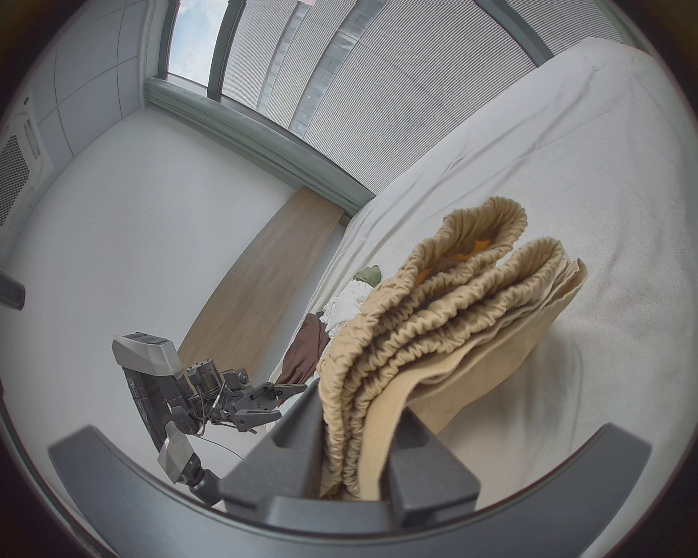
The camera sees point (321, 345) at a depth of 51.9 centimeters.
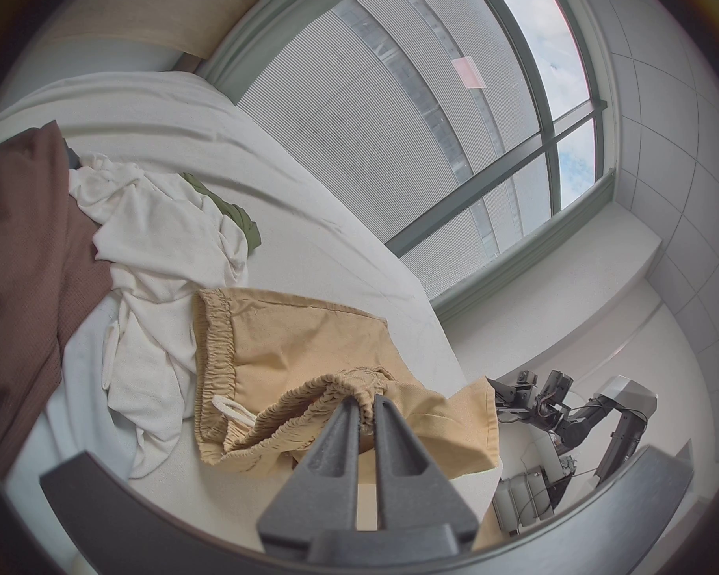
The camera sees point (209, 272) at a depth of 17.8 centimeters.
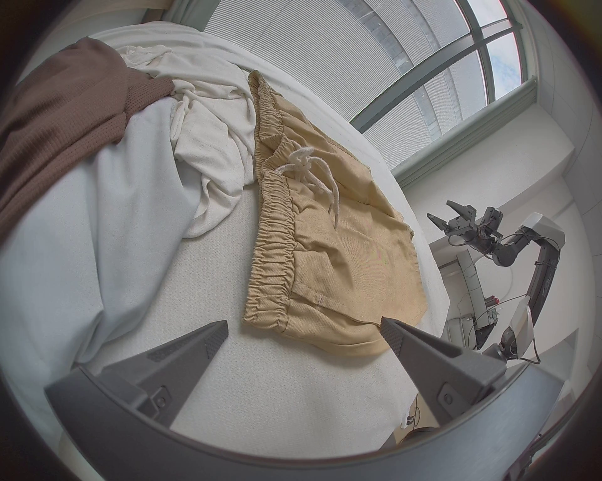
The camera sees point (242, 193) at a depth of 14.4 centimeters.
